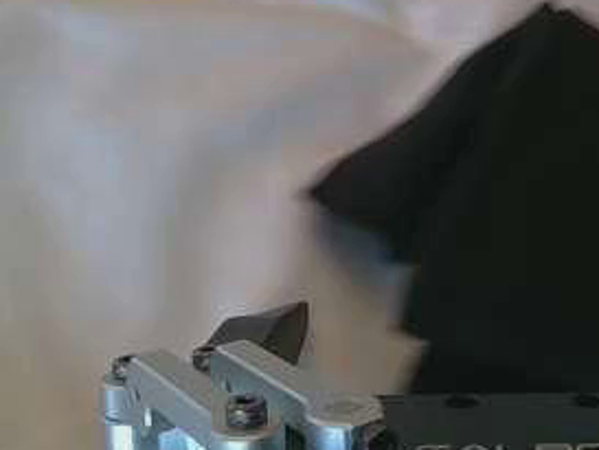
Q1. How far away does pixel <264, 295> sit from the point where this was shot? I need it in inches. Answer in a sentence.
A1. From where the picture was taken, pixel <264, 295> is about 9.0 inches away.

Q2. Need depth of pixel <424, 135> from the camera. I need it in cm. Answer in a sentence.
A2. Looking through the camera, pixel <424, 135> is about 24.8 centimetres away.

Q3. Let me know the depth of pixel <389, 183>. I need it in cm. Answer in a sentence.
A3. Measured from the camera, pixel <389, 183> is 24.0 centimetres away.

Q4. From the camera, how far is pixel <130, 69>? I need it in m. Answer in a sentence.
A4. Seen from the camera, pixel <130, 69> lies at a depth of 0.270 metres.

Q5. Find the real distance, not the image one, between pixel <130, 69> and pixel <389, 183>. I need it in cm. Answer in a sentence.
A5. The straight-line distance between pixel <130, 69> and pixel <389, 183> is 8.8 centimetres.

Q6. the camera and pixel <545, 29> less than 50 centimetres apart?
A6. Yes

